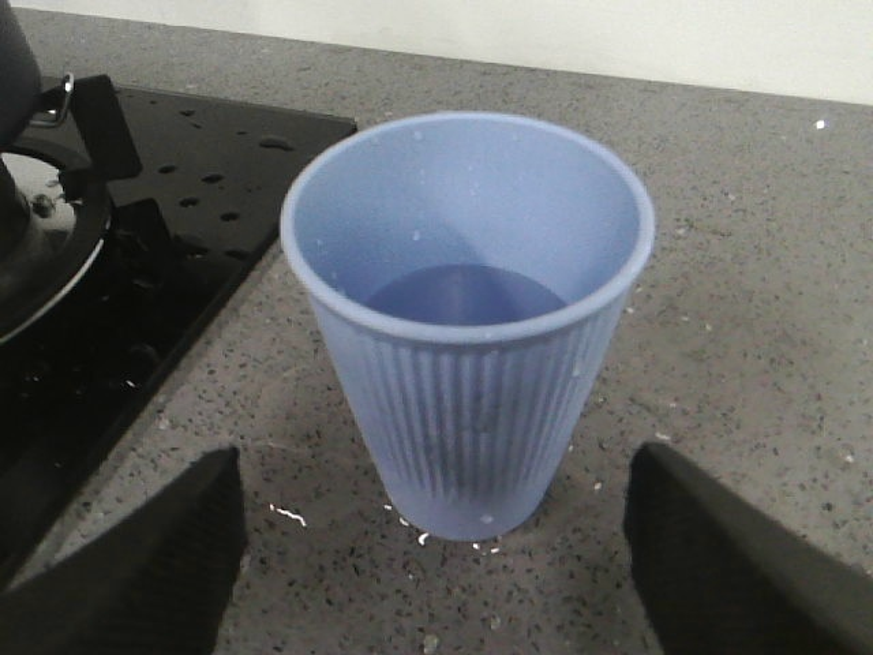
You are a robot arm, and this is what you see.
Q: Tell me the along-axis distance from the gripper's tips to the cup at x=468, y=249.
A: roughly 0.094 metres
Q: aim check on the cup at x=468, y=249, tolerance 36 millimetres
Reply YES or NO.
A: YES
